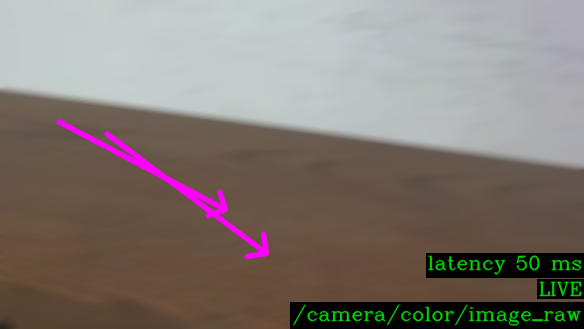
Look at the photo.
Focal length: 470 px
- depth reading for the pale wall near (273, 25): 56.8 cm.
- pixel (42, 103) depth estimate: 57.0 cm.
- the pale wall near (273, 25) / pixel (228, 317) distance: 37.2 cm.
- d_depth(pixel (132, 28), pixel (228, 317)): 25.0 cm.
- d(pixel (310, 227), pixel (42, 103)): 39.0 cm.
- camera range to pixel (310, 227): 43.0 cm.
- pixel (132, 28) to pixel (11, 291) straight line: 37.1 cm.
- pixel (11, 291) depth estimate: 29.4 cm.
